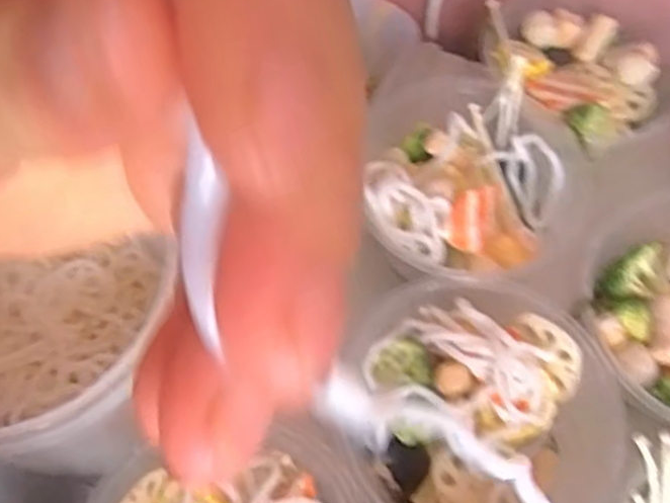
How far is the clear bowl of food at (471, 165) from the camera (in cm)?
53.9
